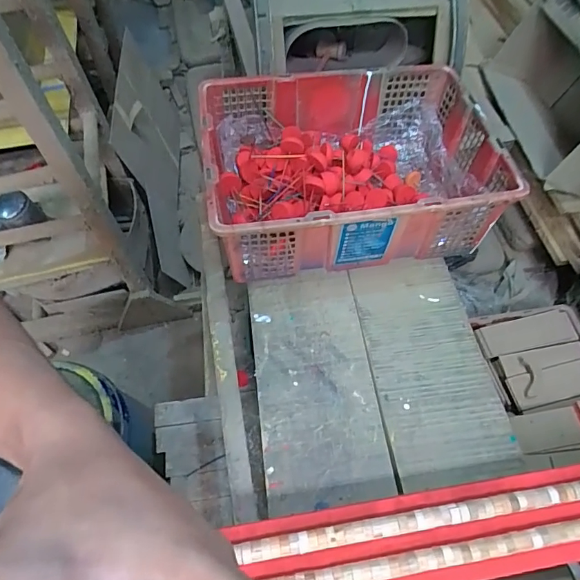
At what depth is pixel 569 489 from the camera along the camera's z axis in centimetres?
56.1

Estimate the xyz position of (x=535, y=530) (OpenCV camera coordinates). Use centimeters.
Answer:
(28.8, 28.3, 53.0)

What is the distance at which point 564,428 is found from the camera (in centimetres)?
101.9

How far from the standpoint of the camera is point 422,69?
87.0 cm

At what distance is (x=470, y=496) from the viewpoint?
560mm

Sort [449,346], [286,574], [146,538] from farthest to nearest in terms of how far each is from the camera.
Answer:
[449,346]
[286,574]
[146,538]

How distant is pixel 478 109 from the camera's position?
0.79 m

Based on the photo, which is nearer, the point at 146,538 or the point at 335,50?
the point at 146,538

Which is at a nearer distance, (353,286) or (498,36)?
(353,286)

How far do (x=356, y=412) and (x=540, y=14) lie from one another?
1.40m

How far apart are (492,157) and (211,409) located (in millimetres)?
735

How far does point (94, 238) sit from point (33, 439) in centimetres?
99.8

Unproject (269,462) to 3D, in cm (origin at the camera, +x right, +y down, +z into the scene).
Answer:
(-2.8, 24.0, 62.7)

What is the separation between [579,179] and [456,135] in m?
0.61

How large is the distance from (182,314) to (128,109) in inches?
24.83

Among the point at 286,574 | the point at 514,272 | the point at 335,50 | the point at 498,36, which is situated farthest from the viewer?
the point at 498,36

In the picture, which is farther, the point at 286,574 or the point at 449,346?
the point at 449,346

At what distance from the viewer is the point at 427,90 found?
897 mm

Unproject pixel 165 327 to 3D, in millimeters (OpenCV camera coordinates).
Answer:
(-394, 119, 1425)

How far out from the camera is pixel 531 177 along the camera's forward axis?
1.23m

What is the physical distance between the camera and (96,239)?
1.11 metres

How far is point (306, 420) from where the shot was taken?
2.152 ft

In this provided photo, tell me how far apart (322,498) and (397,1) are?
1080 millimetres
